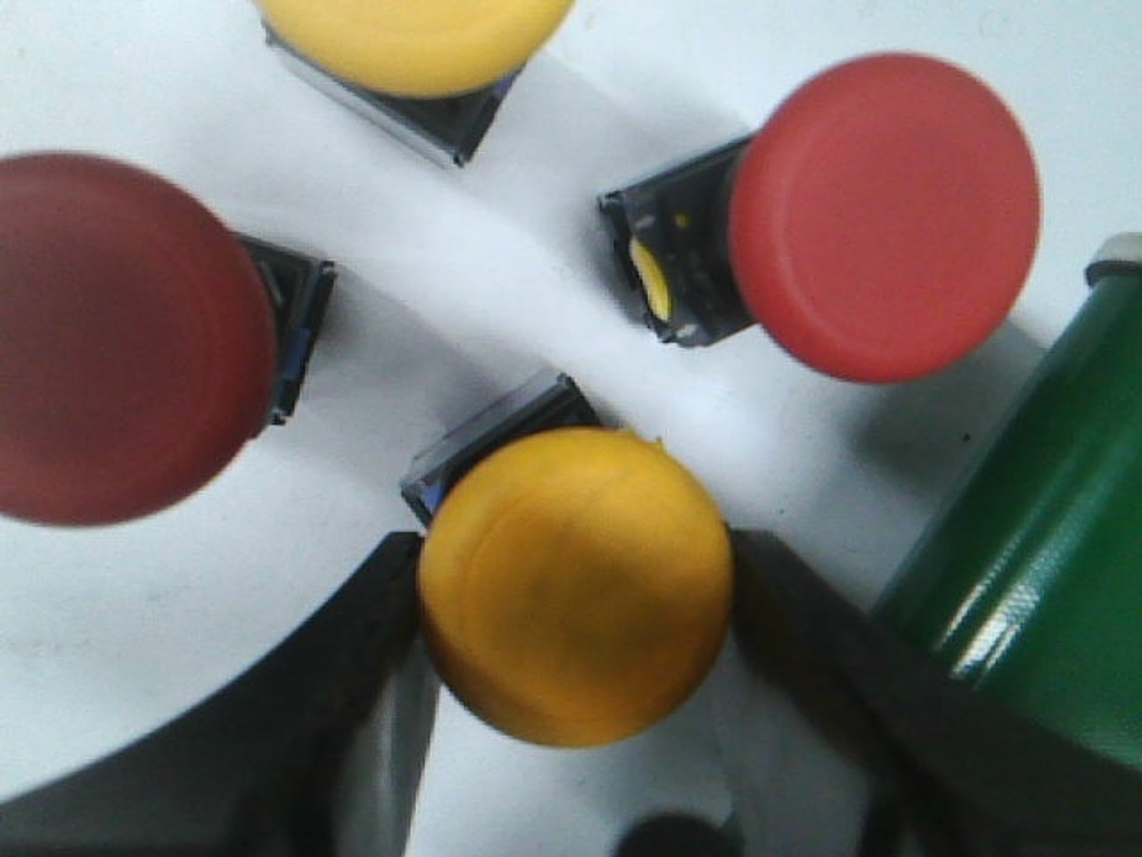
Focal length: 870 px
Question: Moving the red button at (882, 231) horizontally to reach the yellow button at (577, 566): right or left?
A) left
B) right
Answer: A)

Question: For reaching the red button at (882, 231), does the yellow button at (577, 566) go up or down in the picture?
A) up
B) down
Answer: A)

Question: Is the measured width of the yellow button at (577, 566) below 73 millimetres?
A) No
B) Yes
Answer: B)

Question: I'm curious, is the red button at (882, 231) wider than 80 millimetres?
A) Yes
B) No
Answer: B)

